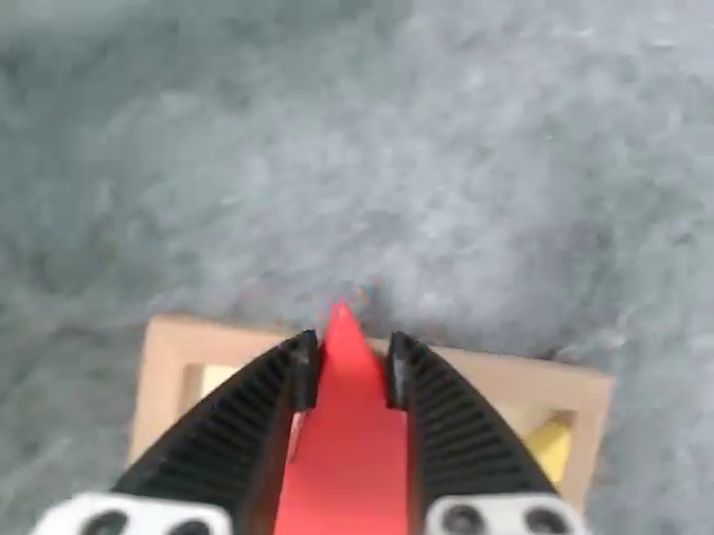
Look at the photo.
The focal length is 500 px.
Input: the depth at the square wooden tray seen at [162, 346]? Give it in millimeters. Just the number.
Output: 120
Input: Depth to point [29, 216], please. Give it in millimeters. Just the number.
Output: 116
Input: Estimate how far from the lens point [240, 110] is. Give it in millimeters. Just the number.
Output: 118
